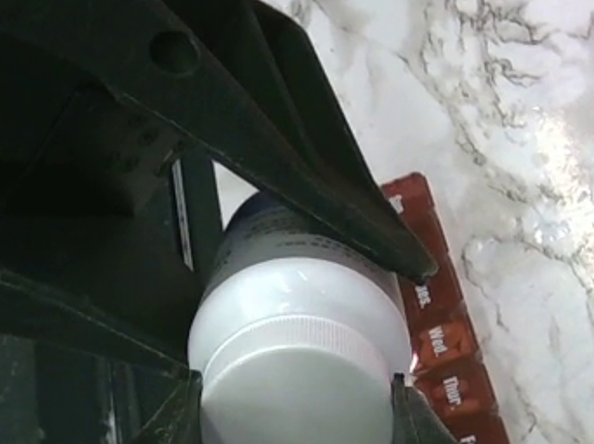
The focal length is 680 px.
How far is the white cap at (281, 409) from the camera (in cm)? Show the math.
True size ≈ 3.7 cm
Edges: (202, 409), (391, 409)
Size in pixels = 391 − 202 = 189 px
Depth = focal length × true size / size in pixels = 680 × 3.7 / 189 = 13.3 cm
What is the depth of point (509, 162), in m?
0.40
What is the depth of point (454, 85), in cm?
42.2
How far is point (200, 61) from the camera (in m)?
0.13
